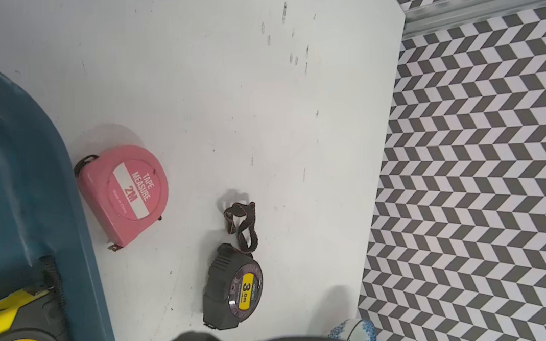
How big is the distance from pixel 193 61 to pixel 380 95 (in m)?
0.454

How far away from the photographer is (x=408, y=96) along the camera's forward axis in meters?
0.736

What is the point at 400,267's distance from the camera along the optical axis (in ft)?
2.279

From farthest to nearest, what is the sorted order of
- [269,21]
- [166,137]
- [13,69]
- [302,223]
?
[302,223]
[269,21]
[166,137]
[13,69]

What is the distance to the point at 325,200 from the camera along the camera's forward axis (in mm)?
550

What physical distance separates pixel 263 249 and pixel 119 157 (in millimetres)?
237

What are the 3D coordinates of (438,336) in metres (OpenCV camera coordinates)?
(0.300, 0.289, 0.641)

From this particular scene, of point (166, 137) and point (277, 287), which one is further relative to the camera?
point (277, 287)

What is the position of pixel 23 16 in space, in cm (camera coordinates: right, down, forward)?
(-16.2, -9.2, 21.8)

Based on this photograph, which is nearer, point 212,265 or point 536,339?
point 212,265

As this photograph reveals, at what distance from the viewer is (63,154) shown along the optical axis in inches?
6.95

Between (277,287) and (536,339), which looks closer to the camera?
(277,287)

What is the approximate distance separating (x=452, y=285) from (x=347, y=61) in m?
0.411

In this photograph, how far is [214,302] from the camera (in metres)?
0.312

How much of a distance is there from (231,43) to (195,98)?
2.97 inches

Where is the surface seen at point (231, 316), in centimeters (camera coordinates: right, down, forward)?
(-4.1, 13.6, 32.1)

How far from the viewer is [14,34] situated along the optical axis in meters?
0.212

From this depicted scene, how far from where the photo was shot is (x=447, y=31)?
2.335 feet

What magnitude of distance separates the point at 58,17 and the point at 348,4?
452 millimetres

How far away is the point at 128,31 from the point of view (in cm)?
28.0

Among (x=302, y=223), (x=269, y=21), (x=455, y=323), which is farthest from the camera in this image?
(x=455, y=323)

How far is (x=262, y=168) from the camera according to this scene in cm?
42.2

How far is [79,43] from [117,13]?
0.138 ft
